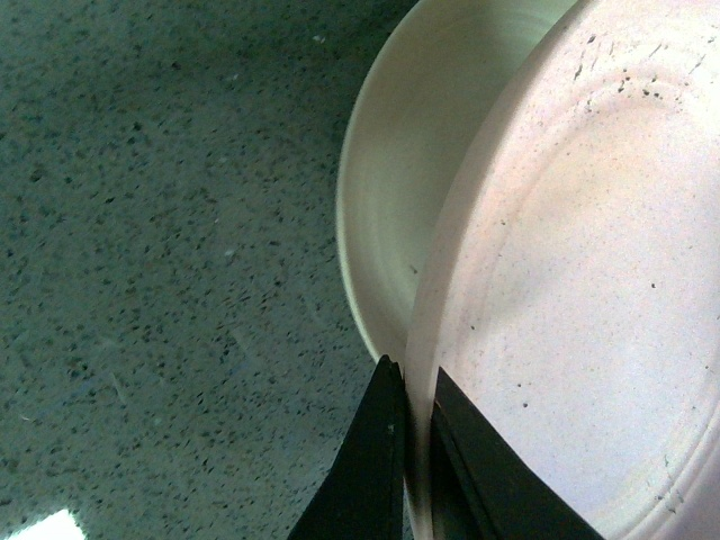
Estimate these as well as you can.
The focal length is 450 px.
Looking at the spot at (421,201) and the spot at (489,385), the camera sits closer to the spot at (489,385).
The distance from the camera to the spot at (135,480) comes out to 17 centimeters.
The distance between the lens and the spot at (101,91) is 15 centimeters.
The distance from the camera to the spot at (161,403) is 17 centimeters.
